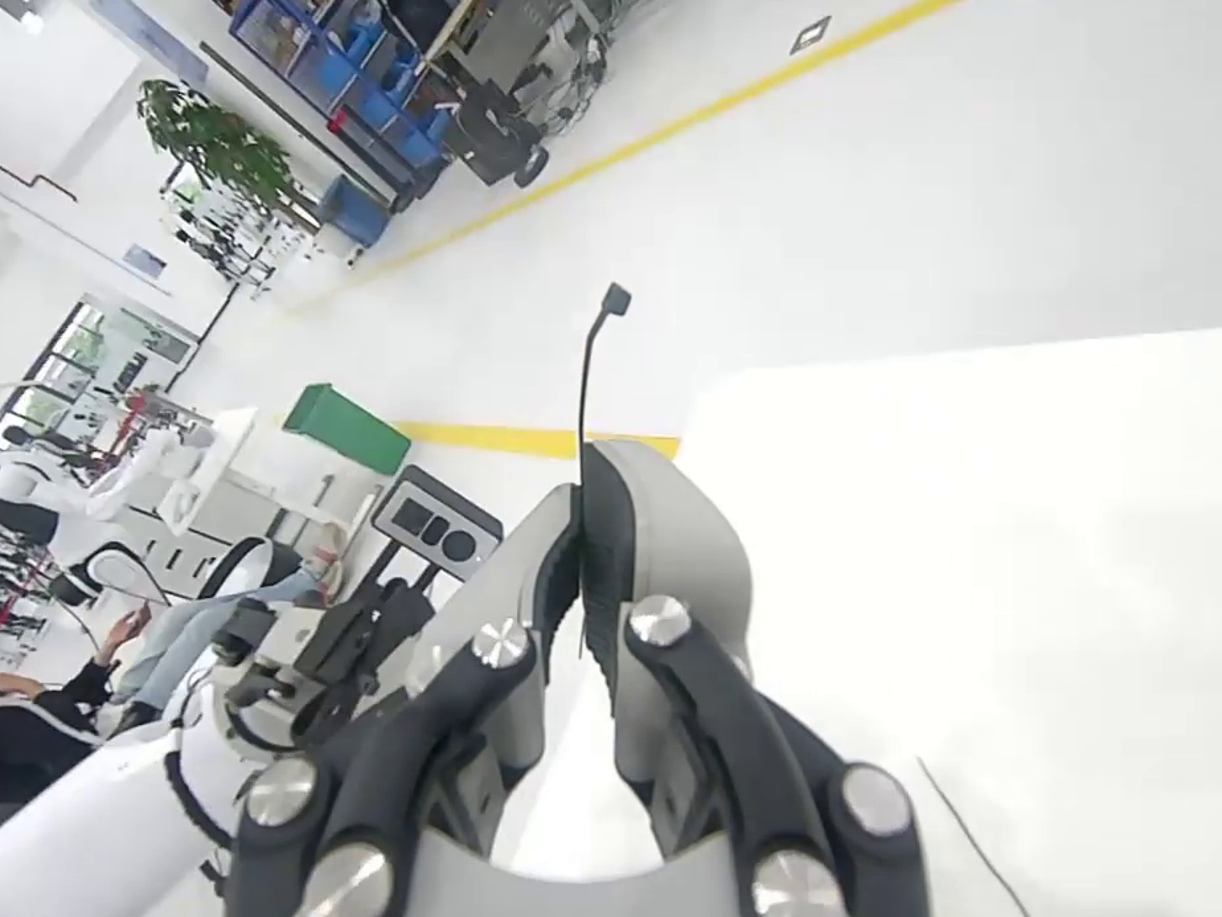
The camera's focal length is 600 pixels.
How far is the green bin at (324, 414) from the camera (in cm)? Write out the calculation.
Physical span ~ 49.3 cm
Edges: (297, 401), (404, 455)
Apparent span = sqrt((404 - 297)**2 + (455 - 401)**2) = 120 px
Distance = focal length * physical span / apparent span = 600 * 49.3 / 120 = 246.5 cm
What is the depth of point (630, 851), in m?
0.422
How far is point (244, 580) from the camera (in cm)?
253.0
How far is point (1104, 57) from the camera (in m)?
1.283
